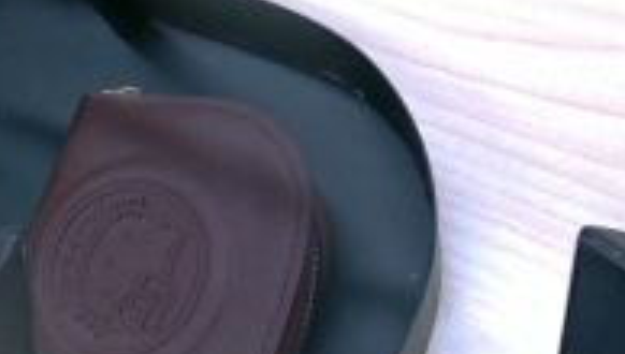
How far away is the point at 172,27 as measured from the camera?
0.812 feet

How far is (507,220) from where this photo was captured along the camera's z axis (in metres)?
0.20

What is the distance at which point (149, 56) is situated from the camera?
24.5 cm

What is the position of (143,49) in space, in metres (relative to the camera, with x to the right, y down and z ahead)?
(-0.060, -0.045, 0.246)

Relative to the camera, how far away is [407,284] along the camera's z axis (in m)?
0.19

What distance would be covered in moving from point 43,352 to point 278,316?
65 millimetres

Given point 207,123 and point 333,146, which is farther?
point 333,146

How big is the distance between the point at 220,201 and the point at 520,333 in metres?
0.08

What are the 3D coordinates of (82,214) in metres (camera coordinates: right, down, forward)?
(-0.063, 0.010, 0.187)

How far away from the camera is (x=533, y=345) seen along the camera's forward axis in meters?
0.18

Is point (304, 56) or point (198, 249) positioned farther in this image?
point (304, 56)

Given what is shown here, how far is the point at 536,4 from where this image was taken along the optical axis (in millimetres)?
222

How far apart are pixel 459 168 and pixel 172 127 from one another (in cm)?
8.2

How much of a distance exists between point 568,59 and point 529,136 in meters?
0.03

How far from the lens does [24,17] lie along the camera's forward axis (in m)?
0.27

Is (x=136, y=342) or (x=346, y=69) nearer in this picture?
(x=136, y=342)

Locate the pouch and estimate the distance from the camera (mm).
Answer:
[175,288], 172 mm

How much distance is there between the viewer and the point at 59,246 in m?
0.18
